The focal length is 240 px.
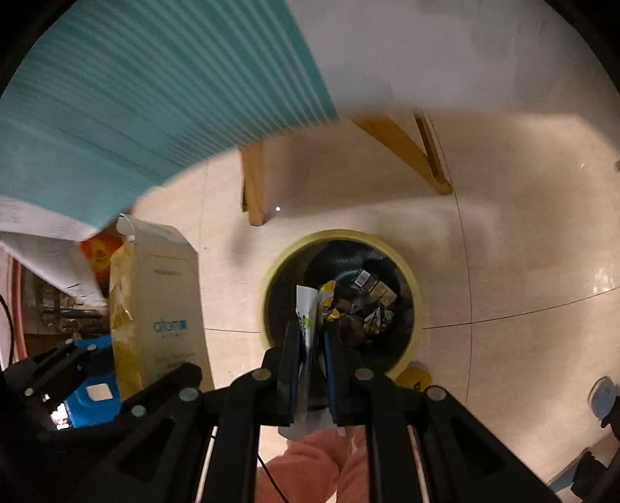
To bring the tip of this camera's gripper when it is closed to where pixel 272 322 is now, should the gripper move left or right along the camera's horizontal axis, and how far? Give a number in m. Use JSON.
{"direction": "left", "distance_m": 0.062}

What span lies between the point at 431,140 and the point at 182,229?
2.710ft

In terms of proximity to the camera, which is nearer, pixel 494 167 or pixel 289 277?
pixel 289 277

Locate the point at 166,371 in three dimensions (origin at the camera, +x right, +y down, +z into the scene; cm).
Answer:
(-7.6, 5.5, 9.9)

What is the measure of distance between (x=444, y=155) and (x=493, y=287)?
36.9cm

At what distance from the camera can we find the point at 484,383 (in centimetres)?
42.5

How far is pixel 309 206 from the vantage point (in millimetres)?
623

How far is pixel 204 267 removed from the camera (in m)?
0.719

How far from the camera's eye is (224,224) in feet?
2.323

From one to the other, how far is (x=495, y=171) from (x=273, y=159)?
0.663m

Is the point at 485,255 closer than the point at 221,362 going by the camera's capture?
Yes

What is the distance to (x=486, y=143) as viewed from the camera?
1.570ft

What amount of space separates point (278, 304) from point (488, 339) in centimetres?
50.0

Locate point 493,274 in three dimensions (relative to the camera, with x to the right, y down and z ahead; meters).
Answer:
(0.444, 0.019, 0.454)

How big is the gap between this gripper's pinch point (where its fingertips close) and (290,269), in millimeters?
256

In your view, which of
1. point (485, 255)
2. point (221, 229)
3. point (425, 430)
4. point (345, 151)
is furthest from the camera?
point (221, 229)

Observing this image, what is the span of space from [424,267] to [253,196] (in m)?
0.414

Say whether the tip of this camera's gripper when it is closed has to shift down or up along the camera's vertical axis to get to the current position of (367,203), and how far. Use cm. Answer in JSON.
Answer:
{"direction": "up", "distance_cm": 19.8}

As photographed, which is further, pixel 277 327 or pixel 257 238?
pixel 257 238

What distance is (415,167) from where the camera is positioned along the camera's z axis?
0.393 m

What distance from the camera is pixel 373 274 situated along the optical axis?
0.498 m

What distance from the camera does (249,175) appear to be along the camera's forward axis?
0.377m

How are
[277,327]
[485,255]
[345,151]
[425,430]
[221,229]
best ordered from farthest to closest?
[221,229]
[345,151]
[485,255]
[277,327]
[425,430]

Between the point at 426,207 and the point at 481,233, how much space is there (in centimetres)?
15.8

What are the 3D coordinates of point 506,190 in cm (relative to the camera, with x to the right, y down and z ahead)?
(52.8, -20.6, 45.3)

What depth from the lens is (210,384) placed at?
12.4 cm

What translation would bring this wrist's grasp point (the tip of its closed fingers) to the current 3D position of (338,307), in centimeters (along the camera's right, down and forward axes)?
(5.8, 5.2, 37.9)
